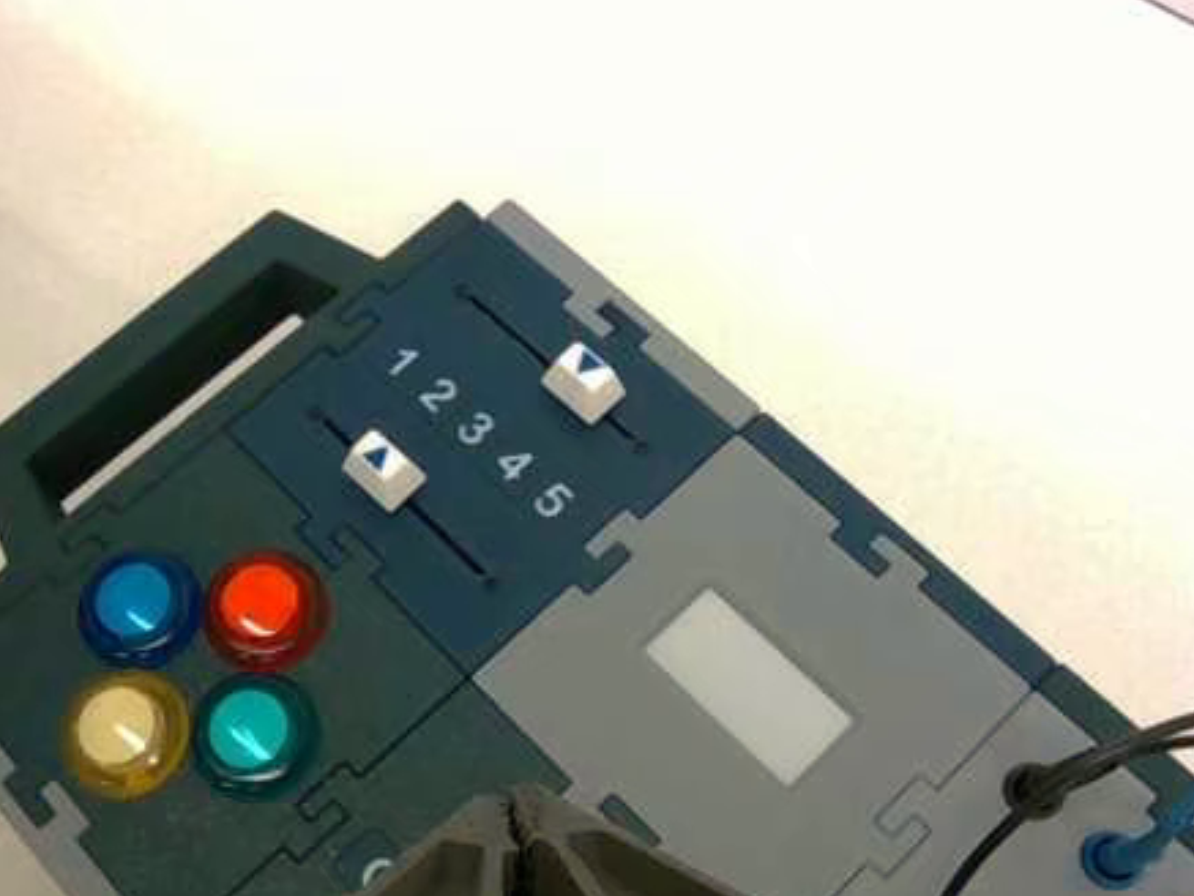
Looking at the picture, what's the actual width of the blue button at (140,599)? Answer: 1 inch.
